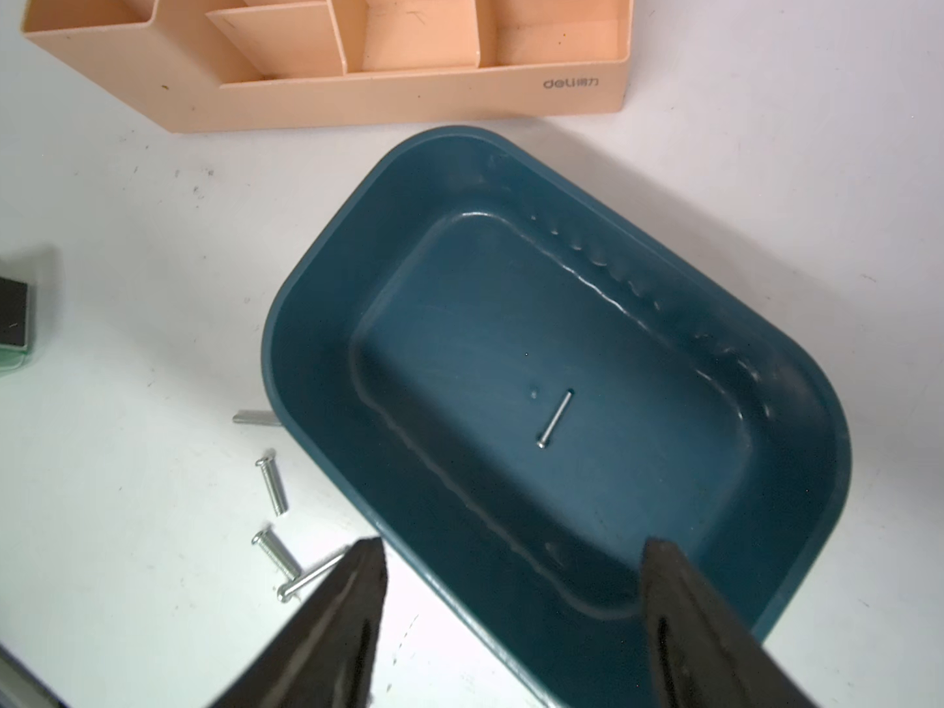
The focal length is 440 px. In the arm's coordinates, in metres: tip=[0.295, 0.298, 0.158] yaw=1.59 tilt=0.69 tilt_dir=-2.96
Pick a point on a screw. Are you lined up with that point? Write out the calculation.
Screw: pixel (264, 465)
Going straight down, the gripper lands at: (541, 476)
Error right in the picture ≈ -0.168 m
Error up in the picture ≈ 0.002 m
Picture right, in the arm's axes = (cos(yaw), sin(yaw)) = (cos(1.59), sin(1.59)) = (-0.019, 1.000)
Picture up, in the arm's axes = (-sin(yaw), cos(yaw)) = (-1.000, -0.019)
Move = error right · picture right + error up · picture up = -0.168 · (-0.019, 1.000) + 0.002 · (-1.000, -0.019) = (0.001, -0.168) m
Target = tip + move = (0.295, 0.298) + (0.001, -0.168) = (0.296, 0.130) m
Length of the move = √(0.001² + (-0.168)²) = 0.168 m
Lined up (within 0.02 m)? 0.168 ≥ 0.02, so no
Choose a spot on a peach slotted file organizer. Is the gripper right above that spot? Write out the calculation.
Peach slotted file organizer: pixel (234, 27)
Going straight down, the gripper lands at: (541, 476)
Error right in the picture ≈ -0.176 m
Error up in the picture ≈ 0.238 m
Picture right, in the arm's axes = (cos(yaw), sin(yaw)) = (cos(1.59), sin(1.59)) = (-0.019, 1.000)
Picture up, in the arm's axes = (-sin(yaw), cos(yaw)) = (-1.000, -0.019)
Move = error right · picture right + error up · picture up = -0.176 · (-0.019, 1.000) + 0.238 · (-1.000, -0.019) = (-0.235, -0.181) m
Target = tip + move = (0.295, 0.298) + (-0.235, -0.181) = (0.060, 0.117) m
Length of the move = √((-0.235)² + (-0.181)²) = 0.297 m
Lined up (within 0.02 m)? 0.297 ≥ 0.02, so no
